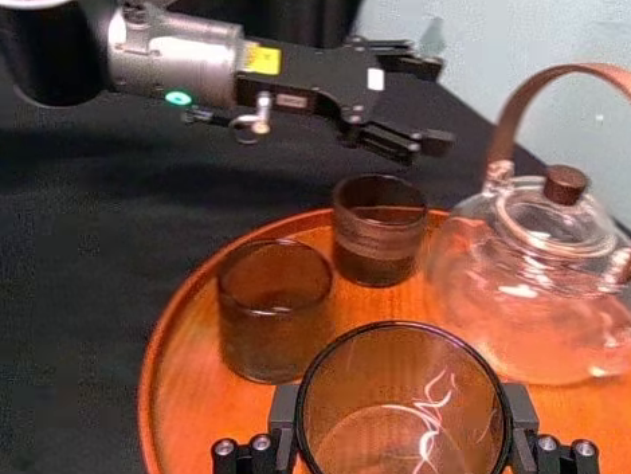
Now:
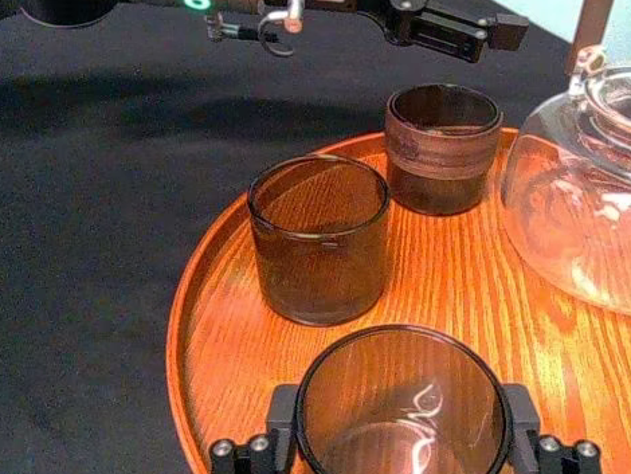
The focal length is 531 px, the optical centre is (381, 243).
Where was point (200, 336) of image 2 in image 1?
[167, 388]
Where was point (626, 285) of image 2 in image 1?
[519, 355]
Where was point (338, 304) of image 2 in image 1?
[288, 363]
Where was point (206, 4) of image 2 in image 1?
[185, 101]
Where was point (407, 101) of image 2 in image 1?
[351, 189]
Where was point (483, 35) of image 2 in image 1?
[417, 147]
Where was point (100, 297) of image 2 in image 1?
[73, 352]
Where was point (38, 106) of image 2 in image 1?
[5, 160]
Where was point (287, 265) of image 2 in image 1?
[246, 328]
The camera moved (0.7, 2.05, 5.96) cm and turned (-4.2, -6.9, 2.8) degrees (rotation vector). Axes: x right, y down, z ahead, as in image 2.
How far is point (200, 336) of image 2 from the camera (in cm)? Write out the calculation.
Match in image 1: (167, 388)
Lens distortion: small
Corrected for the turn = (167, 388) rotated by (4.2, 6.9, -2.8) degrees = (247, 350)
Parallax in x = 247 - 200 = 47 px
Pixels from centre = 247 - 381 = -134 px
Depth = (focal length × move right - pixels from centre × move ahead) / parallax = (531 × 0.7 - (-134) × 5.96) / 47 = (371.7 - (-798.64)) / 47 = 1170.34 / 47 = 24.9 cm
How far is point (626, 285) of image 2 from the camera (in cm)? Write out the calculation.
Match in image 1: (519, 355)
Lens distortion: small
Corrected for the turn = (519, 355) rotated by (4.2, 6.9, -2.8) degrees = (592, 310)
Parallax in x = 592 - 626 = -34 px
Pixels from centre = 592 - 381 = 211 px
Depth = (focal length × move right - pixels from centre × move ahead) / parallax = (531 × 0.7 - 211 × 5.96) / (-34) = (371.7 - 1257.56) / (-34) = -885.86 / (-34) = 26.1 cm
